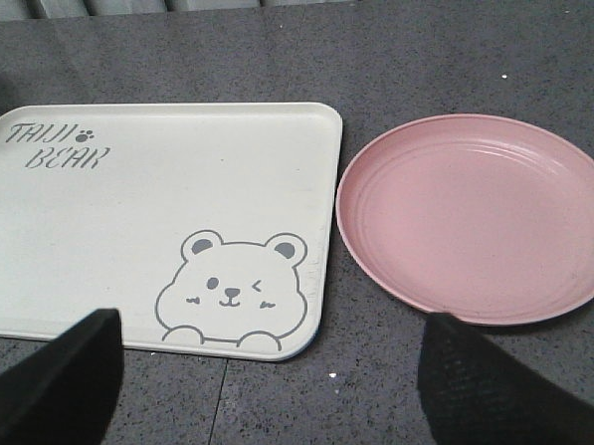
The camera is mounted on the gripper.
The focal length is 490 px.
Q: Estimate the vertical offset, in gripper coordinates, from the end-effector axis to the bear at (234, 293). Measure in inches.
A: Down by 4.4in.
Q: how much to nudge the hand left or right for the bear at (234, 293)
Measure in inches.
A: Left by 1.1in.
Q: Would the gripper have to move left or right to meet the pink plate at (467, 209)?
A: Right.
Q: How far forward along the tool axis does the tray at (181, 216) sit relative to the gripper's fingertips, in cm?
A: 30.3cm.
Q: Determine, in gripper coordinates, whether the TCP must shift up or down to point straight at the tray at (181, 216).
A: Down.
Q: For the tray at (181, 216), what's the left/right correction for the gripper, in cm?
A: Left by 7.9cm.
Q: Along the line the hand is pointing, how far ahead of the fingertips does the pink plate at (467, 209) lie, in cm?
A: 26.5cm.
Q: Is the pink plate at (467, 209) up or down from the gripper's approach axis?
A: Down.
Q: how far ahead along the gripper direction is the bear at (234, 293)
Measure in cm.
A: 22.7cm.
